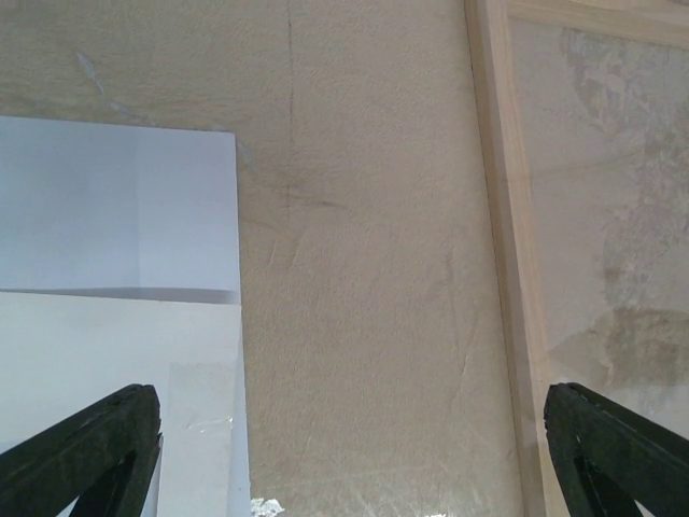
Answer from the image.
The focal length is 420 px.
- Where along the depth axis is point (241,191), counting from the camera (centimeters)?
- Close to 17.7 cm.
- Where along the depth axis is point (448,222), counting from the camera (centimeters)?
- Close to 21.9 cm.
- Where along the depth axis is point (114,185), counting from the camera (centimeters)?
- Close to 15.7 cm.
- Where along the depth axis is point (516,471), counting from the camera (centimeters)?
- Close to 22.7 cm.
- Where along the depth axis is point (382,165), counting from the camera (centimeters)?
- Close to 20.5 cm.
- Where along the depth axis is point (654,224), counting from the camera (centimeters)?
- Close to 29.0 cm.
